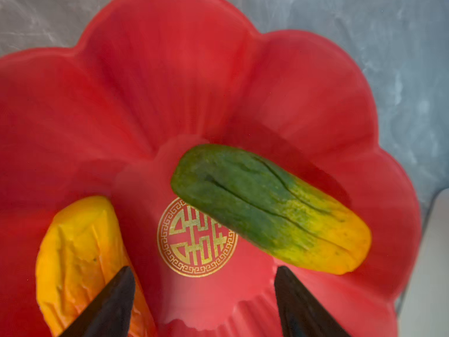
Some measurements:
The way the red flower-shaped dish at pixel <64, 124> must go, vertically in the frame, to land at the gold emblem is down.
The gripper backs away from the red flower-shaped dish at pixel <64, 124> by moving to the right.
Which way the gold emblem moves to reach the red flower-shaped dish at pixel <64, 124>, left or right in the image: left.
